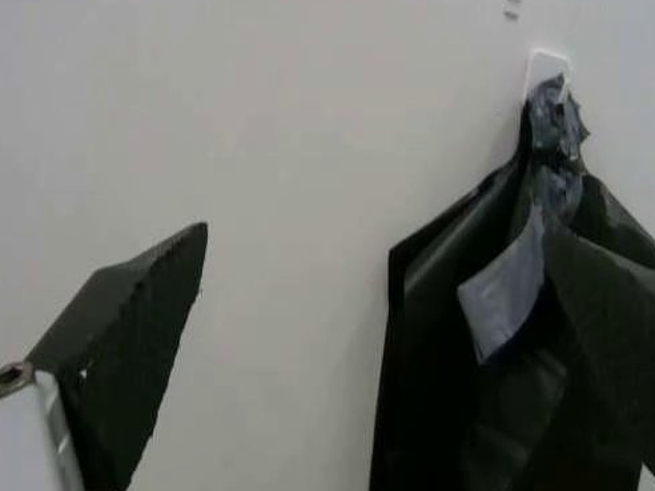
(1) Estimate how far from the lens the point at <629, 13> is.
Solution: 47.0 cm.
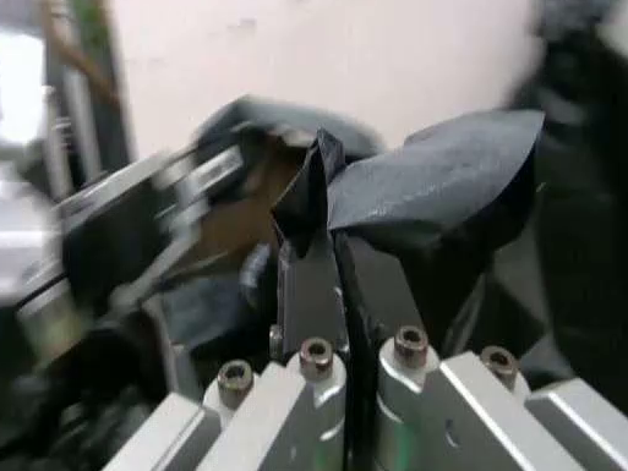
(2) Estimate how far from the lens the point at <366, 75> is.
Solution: 56.6 cm.
